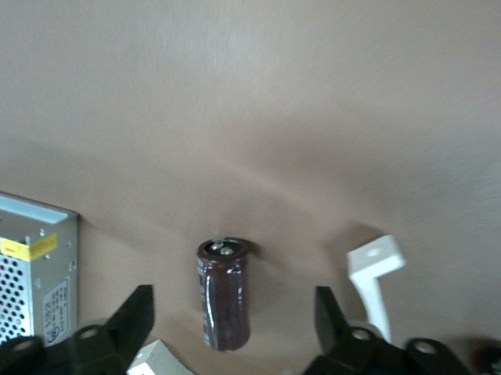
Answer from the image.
<question>How deep is the grey perforated metal box seen at x=39, y=232 relative to the fingertips, in the gripper's pointing direction?</question>
<answer>approx. 0.015m</answer>
<question>Which direction along each gripper axis, and how far, to get the fingertips on the dark brown capacitor seen at x=221, y=255?</question>
<answer>left: 0.007m / up: 0.026m / forward: 0.005m</answer>
<question>Please give the horizontal and the vertical move that line up the jaws with the grey perforated metal box seen at x=39, y=232.</question>
<answer>left: 0.115m / up: 0.037m</answer>
